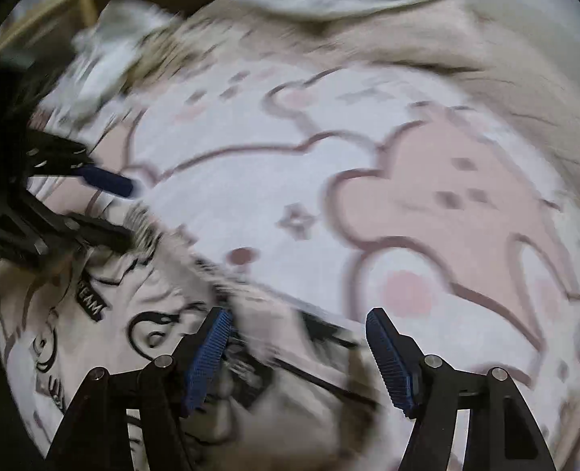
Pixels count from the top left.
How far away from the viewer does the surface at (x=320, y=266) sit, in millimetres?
Roughly 186 millimetres.

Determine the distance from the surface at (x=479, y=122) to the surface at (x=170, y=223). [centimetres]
Roughly 50.6 centimetres in a straight line.

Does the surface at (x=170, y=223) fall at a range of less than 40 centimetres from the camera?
yes

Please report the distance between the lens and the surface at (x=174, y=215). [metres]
That's 0.207 metres.

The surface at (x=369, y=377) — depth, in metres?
It's 0.139 metres away.

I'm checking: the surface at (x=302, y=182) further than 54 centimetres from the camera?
no

